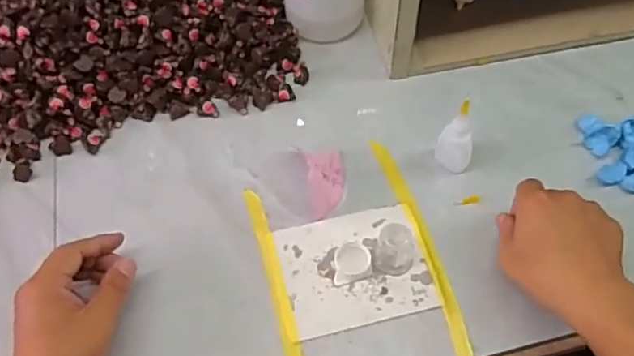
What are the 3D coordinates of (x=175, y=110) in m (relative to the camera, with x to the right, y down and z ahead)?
(-0.152, -0.072, 0.624)

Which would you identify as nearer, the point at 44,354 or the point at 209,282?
the point at 44,354

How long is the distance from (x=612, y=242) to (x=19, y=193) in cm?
54.1

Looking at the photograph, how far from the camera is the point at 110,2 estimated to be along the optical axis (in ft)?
2.015

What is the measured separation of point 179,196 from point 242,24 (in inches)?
8.05

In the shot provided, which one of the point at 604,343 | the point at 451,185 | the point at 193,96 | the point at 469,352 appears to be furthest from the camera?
the point at 193,96

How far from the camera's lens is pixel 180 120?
620mm

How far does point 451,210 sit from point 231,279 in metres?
0.215

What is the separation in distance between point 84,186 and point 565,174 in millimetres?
477

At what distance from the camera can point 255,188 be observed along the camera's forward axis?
57.2cm

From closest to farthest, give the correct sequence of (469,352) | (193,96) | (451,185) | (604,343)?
(604,343) → (469,352) → (451,185) → (193,96)

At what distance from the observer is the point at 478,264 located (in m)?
0.528

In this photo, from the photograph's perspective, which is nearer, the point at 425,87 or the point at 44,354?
the point at 44,354

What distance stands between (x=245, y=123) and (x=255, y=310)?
0.207 metres

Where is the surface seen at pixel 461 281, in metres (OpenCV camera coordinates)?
(0.130, 0.093, 0.523)

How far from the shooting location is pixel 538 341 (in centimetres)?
48.3

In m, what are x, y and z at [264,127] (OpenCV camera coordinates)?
(-0.055, -0.053, 0.611)

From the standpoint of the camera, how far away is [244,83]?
24.81 inches

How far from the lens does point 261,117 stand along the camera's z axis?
61.8 centimetres

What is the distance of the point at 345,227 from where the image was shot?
545 mm

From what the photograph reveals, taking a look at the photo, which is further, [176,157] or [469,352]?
[176,157]

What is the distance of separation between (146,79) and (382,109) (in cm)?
25.4

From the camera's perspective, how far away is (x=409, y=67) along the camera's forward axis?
2.108ft
